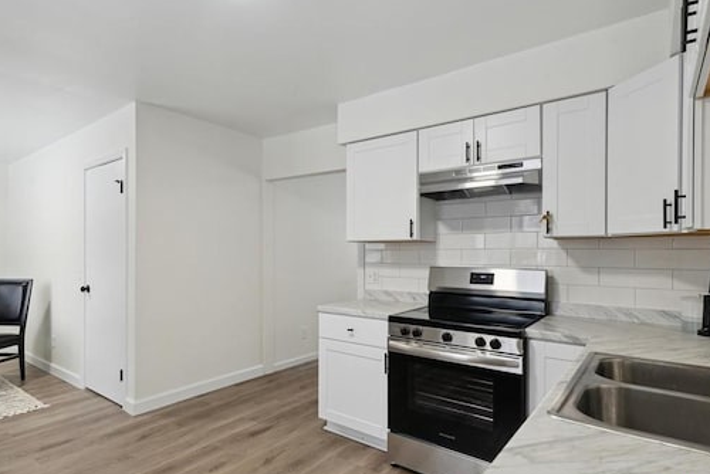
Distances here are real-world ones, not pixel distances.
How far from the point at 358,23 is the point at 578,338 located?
189 centimetres

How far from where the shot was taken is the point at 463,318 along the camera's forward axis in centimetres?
243

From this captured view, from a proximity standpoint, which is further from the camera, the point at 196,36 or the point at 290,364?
the point at 290,364

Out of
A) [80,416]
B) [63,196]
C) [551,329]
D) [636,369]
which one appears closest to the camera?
[636,369]

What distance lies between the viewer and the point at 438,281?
2915mm

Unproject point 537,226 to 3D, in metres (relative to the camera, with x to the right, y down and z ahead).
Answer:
(1.13, -0.06, 2.66)

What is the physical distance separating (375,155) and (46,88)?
243 cm

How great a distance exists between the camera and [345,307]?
292 centimetres

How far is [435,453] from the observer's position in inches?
91.1

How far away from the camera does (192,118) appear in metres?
3.66

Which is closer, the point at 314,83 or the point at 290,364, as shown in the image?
the point at 314,83

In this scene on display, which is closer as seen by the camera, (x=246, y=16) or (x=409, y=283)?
(x=246, y=16)

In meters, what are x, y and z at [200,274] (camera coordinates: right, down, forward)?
(-1.39, 0.34, 3.68)

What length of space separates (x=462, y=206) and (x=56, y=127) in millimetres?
3759

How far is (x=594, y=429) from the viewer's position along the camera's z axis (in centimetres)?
91

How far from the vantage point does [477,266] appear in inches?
112

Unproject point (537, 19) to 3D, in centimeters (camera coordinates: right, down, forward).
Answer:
(91, -109, 220)

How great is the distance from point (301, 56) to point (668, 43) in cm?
188

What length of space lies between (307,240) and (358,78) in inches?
93.1

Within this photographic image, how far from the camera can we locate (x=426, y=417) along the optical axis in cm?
235

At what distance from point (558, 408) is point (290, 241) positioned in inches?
150

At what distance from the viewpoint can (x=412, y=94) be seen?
2920 mm

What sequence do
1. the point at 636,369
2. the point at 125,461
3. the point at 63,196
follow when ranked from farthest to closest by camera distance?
the point at 63,196 > the point at 125,461 > the point at 636,369
